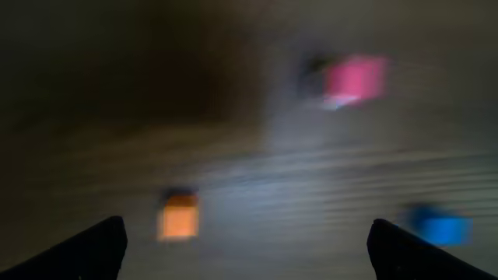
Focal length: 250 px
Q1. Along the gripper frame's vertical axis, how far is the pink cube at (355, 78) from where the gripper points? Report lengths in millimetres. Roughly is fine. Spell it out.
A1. Up: thirty-six millimetres.

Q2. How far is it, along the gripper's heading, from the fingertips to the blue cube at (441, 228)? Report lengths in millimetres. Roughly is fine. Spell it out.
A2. One hundred twenty-eight millimetres.

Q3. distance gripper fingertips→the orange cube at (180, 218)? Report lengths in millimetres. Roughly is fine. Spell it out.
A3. One hundred twenty-five millimetres.

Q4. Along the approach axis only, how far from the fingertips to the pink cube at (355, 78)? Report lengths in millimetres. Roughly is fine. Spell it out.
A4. One hundred nine millimetres.

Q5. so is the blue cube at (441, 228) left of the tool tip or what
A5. Nope.

